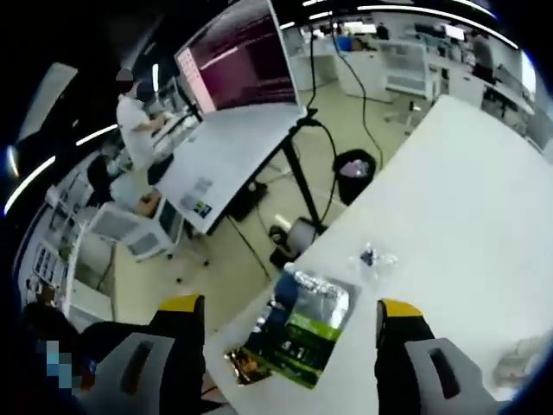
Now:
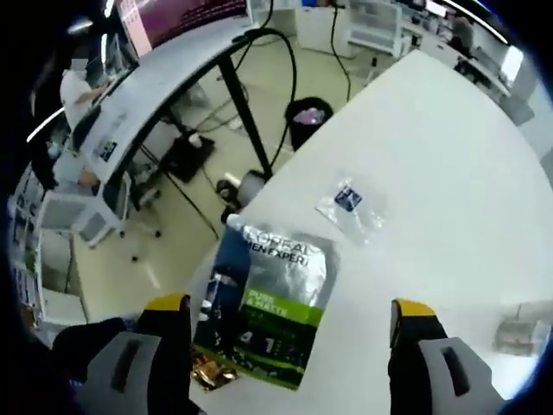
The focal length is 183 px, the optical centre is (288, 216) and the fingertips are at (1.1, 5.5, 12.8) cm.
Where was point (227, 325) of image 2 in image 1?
[273, 336]
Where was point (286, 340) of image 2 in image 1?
[312, 350]
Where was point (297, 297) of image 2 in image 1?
[326, 321]
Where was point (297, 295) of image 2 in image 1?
[326, 320]
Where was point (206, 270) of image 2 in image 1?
[264, 299]
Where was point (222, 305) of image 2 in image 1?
[273, 322]
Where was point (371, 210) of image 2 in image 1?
[385, 265]
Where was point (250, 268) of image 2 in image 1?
[296, 299]
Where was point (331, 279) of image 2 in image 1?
[350, 312]
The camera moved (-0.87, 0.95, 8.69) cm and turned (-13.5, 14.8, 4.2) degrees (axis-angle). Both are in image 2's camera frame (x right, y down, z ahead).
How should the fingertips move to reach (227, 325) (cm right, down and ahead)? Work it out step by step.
Match in image 1: (273, 336)
Lens distortion: too large to triangulate
Depth by eye ≈ 14.7 cm
Right of the camera ≈ -5.8 cm
Down from the camera ≈ 10.5 cm
Offset = (right, down, depth) - fingertips = (-5.8, 10.5, 14.7) - (1.1, 5.5, 12.8) = (-6.9, 5.0, 1.9) cm
Is that point where the fingertips would close? no
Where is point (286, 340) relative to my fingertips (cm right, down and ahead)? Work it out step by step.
Match in image 1: (312, 350)
Lens distortion: too large to triangulate
Depth by eye ≈ 13.8 cm
Right of the camera ≈ -0.1 cm
Down from the camera ≈ 11.2 cm
Offset = (right, down, depth) - fingertips = (-0.1, 11.2, 13.8) - (1.1, 5.5, 12.8) = (-1.2, 5.7, 1.0) cm
Is that point where the fingertips would close? no
